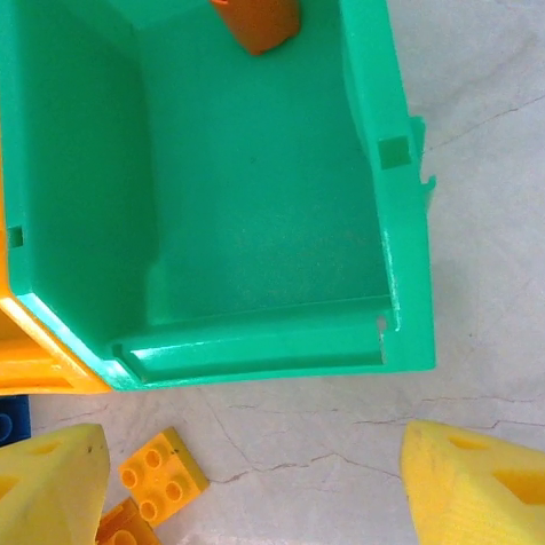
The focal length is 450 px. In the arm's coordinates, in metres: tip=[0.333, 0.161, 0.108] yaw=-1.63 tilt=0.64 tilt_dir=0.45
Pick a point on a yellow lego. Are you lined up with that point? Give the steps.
Yellow lego: pixel (162, 474)
Where the gripper would land if it went straight down: (333, 381)
Gap right in the image ≈ -0.075 m
Gap up in the image ≈ -0.041 m
Image right, in the arm's axes = (cos(yaw), sin(yaw)) = (cos(-1.63), sin(-1.63)) = (-0.059, -0.998)
Image up, in the arm's axes = (-sin(yaw), cos(yaw)) = (0.998, -0.059)
Move = gap right × image right + gap up × image up = -0.075 × (-0.059, -0.998) + (-0.041) × (0.998, -0.059) = (-0.036, 0.077) m
Goal = tip + move = (0.333, 0.161) + (-0.036, 0.077) = (0.297, 0.238) m
Length of the move = √((-0.036)² + 0.077²) = 0.085 m
Lined up (within 0.02 m)? 0.085 ≥ 0.02, so no
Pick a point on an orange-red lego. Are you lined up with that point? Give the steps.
Orange-red lego: pixel (257, 21)
Where the gripper would land if it went straight down: (333, 381)
Gap right in the image ≈ -0.019 m
Gap up in the image ≈ 0.140 m
Image right, in the arm's axes = (cos(yaw), sin(yaw)) = (cos(-1.63), sin(-1.63)) = (-0.059, -0.998)
Image up, in the arm's axes = (-sin(yaw), cos(yaw)) = (0.998, -0.059)
Move = gap right × image right + gap up × image up = -0.019 × (-0.059, -0.998) + 0.140 × (0.998, -0.059) = (0.141, 0.011) m
Goal = tip + move = (0.333, 0.161) + (0.141, 0.011) = (0.474, 0.172) m
Length of the move = √(0.141² + 0.011²) = 0.141 m
Lined up (within 0.02 m)? 0.141 ≥ 0.02, so no
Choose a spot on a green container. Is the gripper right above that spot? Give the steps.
Green container: pixel (229, 184)
Where the gripper would land if it went straight down: (333, 381)
Gap right in the image ≈ -0.041 m
Gap up in the image ≈ 0.085 m
Image right, in the arm's axes = (cos(yaw), sin(yaw)) = (cos(-1.63), sin(-1.63)) = (-0.059, -0.998)
Image up, in the arm's axes = (-sin(yaw), cos(yaw)) = (0.998, -0.059)
Move = gap right × image right + gap up × image up = -0.041 × (-0.059, -0.998) + 0.085 × (0.998, -0.059) = (0.087, 0.036) m
Goal = tip + move = (0.333, 0.161) + (0.087, 0.036) = (0.420, 0.197) m
Length of the move = √(0.087² + 0.036²) = 0.094 m
Lined up (within 0.02 m)? 0.094 ≥ 0.02, so no
